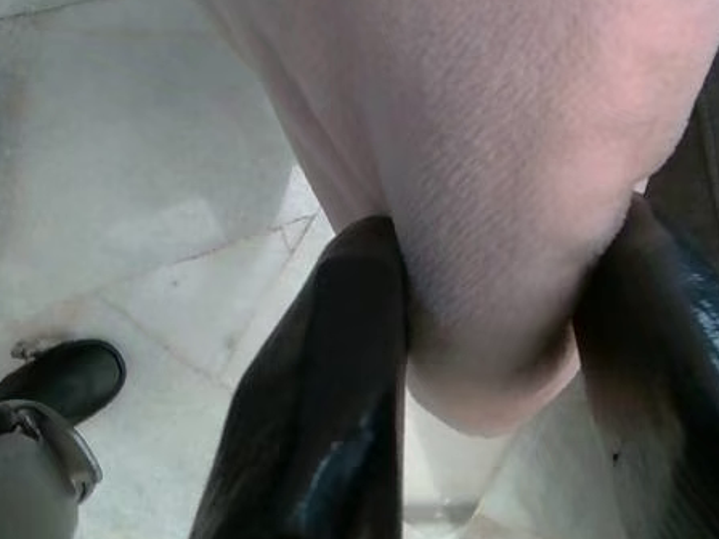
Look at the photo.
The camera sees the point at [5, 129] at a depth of 583mm.
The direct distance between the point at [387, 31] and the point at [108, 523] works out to 664mm.
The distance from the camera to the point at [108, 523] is 628mm.
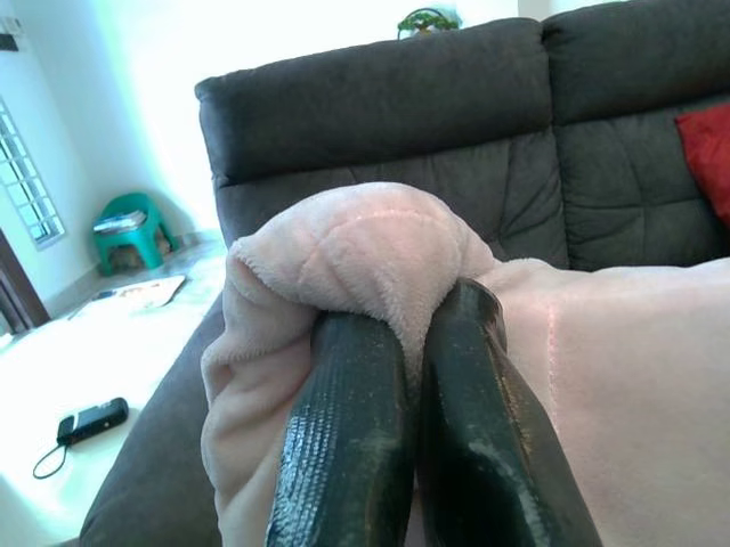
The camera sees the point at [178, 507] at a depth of 426mm.
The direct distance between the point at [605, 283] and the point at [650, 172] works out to 931mm.
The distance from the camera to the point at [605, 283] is 121mm.
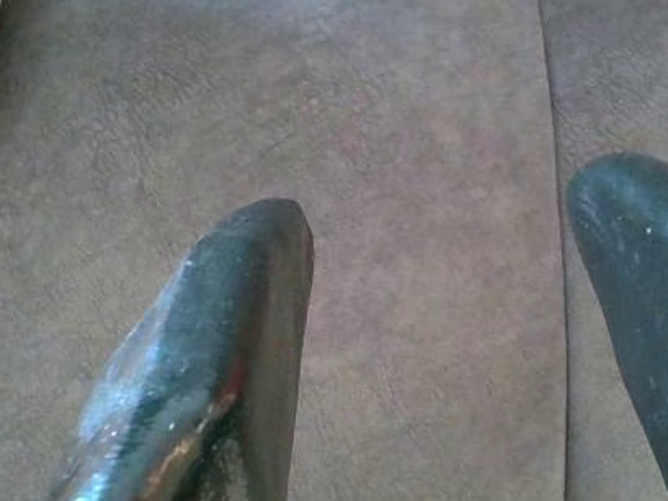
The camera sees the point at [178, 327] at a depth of 64mm.
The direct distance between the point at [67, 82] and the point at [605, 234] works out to 313mm.
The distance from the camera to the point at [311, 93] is 327mm.
